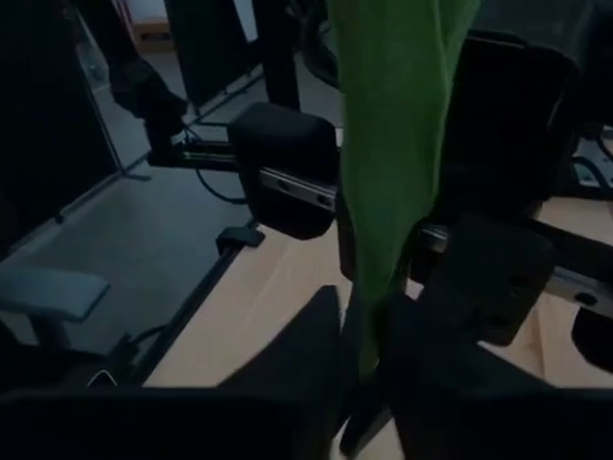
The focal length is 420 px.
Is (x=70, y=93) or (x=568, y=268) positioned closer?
(x=568, y=268)

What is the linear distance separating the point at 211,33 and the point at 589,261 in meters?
3.73

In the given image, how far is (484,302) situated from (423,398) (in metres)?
0.08

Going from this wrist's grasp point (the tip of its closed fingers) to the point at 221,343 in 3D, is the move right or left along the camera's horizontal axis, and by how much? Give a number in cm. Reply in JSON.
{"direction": "left", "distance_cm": 9.5}

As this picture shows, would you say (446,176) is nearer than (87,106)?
Yes

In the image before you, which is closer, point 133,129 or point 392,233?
point 392,233

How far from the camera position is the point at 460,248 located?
13.8cm

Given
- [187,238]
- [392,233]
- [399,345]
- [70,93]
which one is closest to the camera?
[399,345]

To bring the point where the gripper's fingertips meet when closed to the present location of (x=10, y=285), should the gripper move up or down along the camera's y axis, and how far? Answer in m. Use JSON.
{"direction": "down", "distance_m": 0.082}

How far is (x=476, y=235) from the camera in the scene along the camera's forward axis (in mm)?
136

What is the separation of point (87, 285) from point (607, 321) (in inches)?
30.89

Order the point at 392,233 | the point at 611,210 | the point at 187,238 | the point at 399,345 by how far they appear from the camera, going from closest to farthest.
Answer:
the point at 399,345
the point at 392,233
the point at 611,210
the point at 187,238

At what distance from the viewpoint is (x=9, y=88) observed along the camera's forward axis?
6.679 feet

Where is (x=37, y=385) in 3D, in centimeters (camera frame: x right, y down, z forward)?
(-38.8, 22.4, 60.9)

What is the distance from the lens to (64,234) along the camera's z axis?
7.341 ft

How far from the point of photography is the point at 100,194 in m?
2.56

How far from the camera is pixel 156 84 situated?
64.1 centimetres

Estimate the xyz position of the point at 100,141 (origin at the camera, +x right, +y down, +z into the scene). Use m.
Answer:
(-1.262, -0.544, 2.584)

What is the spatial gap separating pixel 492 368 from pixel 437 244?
8.1 cm

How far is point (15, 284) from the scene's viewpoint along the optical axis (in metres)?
0.77

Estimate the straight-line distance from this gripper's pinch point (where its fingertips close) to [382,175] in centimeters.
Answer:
3.3

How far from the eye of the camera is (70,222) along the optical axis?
233.0cm

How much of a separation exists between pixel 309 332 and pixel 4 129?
2.48m

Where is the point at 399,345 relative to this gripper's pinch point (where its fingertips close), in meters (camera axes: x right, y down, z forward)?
(0.004, 0.004, -0.027)

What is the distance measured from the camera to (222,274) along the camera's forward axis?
0.48 meters

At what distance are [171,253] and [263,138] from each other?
1.91 meters

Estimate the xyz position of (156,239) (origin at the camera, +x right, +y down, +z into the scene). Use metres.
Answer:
(-0.739, 0.048, 2.078)
